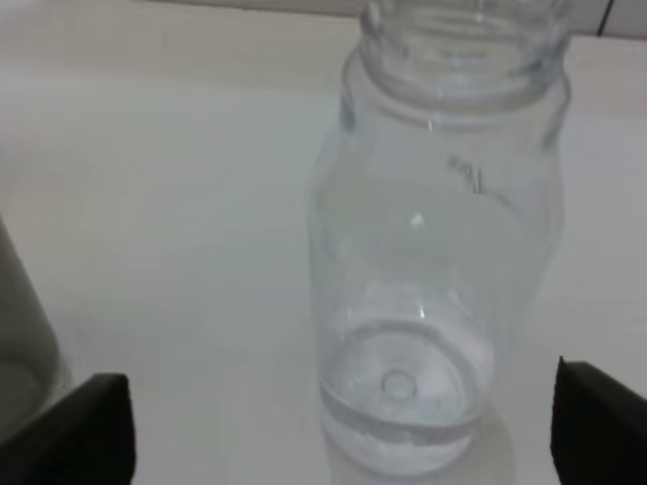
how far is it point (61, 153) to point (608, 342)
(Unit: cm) 29.1 cm
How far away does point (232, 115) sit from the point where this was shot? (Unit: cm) 36.6 cm
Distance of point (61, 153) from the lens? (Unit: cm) 34.2 cm
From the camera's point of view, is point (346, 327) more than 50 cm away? no
